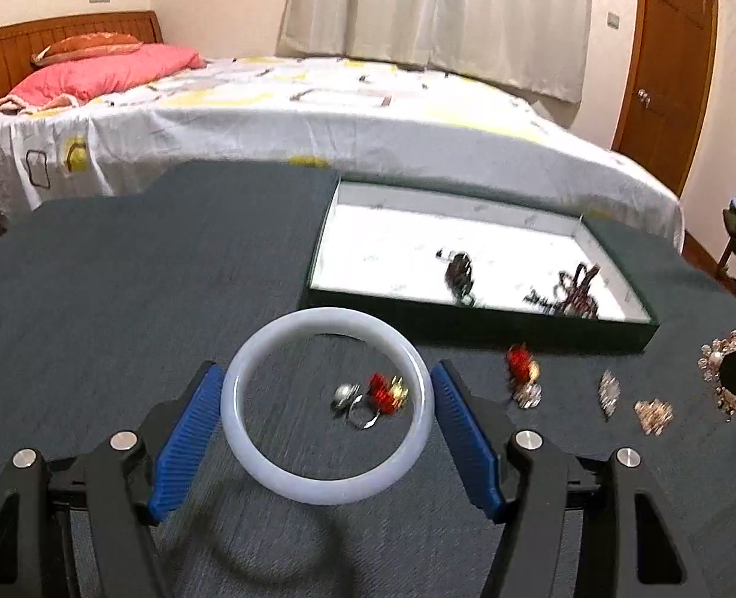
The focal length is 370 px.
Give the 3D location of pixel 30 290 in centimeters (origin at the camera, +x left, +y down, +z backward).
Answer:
(32.8, -0.2, -24.9)

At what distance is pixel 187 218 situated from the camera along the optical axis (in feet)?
1.240

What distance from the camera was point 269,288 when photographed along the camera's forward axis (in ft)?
0.992

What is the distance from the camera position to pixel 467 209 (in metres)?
0.430

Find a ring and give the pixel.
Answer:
(374,397)

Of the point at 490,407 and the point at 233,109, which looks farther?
the point at 233,109

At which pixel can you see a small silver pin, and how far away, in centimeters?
(610, 394), 24.1 centimeters

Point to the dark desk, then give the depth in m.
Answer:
[90, 307], 0.250 m

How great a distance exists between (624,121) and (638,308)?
2.223 m

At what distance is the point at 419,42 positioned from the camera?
1526 mm

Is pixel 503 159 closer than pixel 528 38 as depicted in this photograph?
Yes

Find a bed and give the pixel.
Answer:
(329, 127)

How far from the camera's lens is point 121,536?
4.2 centimetres

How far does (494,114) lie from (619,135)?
1733 millimetres

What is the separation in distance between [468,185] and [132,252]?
1.720 ft

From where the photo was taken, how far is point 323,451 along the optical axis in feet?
0.652

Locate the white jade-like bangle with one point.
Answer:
[326,405]

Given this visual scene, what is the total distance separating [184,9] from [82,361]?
2.275 metres

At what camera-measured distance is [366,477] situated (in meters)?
0.099

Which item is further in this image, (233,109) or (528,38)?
(528,38)

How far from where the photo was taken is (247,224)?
14.91 inches

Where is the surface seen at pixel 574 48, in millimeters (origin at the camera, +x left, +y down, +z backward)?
(-1185, -1323, -1443)
